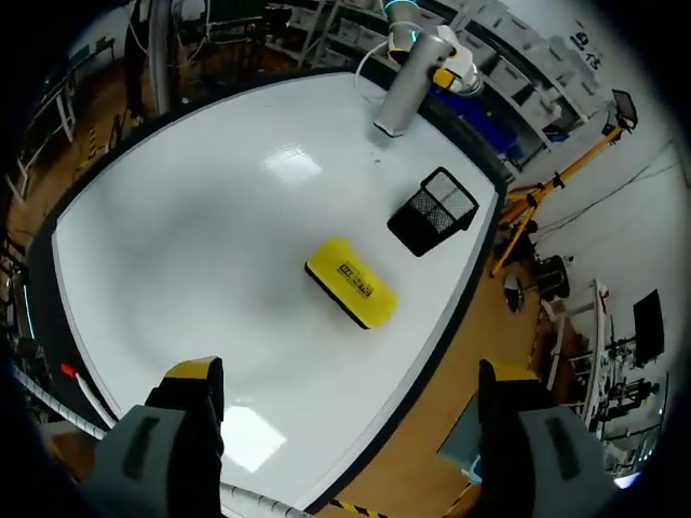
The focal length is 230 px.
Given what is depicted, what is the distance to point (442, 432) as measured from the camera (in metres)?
1.00

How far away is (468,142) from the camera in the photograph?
579mm

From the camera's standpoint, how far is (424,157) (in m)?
0.44

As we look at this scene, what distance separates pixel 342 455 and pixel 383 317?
0.577 feet

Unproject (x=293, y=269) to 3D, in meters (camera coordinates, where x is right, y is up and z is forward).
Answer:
(-0.067, -0.006, 0.258)

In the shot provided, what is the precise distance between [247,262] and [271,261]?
0.03 m

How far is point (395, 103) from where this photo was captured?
0.27 metres

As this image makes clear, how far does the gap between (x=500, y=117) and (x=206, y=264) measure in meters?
2.37

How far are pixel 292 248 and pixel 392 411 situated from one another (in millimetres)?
235

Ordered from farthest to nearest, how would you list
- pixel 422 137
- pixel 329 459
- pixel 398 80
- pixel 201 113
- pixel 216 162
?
pixel 422 137, pixel 201 113, pixel 216 162, pixel 398 80, pixel 329 459

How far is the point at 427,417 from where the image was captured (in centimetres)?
101.6

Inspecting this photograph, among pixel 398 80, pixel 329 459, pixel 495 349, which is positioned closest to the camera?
pixel 329 459

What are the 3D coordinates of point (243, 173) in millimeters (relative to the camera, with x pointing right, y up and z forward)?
(-154, 130, 281)

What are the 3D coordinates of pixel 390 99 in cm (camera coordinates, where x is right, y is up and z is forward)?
(5.9, 24.8, 27.5)

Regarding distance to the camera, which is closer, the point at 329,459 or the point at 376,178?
the point at 329,459

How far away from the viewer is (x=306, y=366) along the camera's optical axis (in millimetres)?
223

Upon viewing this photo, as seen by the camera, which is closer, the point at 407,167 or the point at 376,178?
the point at 376,178

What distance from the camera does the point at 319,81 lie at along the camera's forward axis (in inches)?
17.51

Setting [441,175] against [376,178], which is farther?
[376,178]

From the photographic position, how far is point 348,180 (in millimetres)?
337

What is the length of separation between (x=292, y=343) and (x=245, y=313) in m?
0.06

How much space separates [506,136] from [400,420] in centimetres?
195.7

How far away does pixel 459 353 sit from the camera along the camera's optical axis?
1238mm
